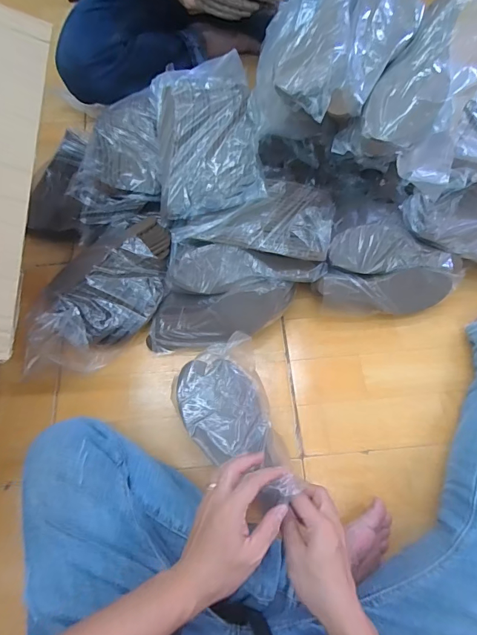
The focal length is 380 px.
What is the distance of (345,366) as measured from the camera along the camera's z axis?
671 millimetres

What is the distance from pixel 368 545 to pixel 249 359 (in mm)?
304

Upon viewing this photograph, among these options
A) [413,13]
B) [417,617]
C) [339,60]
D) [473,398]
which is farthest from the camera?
[473,398]

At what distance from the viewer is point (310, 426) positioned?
63.4 centimetres

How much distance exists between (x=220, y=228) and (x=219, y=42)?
655 millimetres

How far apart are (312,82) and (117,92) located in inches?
22.21

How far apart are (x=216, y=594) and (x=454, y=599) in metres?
0.26

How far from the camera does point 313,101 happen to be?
1.518 ft

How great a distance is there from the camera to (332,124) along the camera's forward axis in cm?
54.9

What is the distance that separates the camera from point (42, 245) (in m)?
0.80

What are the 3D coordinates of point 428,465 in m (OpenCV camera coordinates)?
(0.299, 0.233, 0.603)

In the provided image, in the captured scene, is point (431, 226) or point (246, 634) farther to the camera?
point (431, 226)

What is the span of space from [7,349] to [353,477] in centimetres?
51.8

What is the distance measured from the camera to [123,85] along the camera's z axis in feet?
2.74

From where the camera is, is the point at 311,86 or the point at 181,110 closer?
the point at 311,86

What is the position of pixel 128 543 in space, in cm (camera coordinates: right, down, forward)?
(-12.7, 26.2, 44.5)

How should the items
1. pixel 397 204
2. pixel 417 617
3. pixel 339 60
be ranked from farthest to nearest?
pixel 397 204 → pixel 339 60 → pixel 417 617

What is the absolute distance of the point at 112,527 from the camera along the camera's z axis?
0.45 m

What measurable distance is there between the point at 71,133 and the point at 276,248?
1.722 feet

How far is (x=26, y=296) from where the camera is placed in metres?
0.69

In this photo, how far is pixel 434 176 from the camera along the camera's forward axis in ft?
1.68

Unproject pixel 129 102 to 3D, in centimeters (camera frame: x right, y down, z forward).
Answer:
(-20.5, -40.3, 71.9)

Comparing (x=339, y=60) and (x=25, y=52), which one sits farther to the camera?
(x=25, y=52)
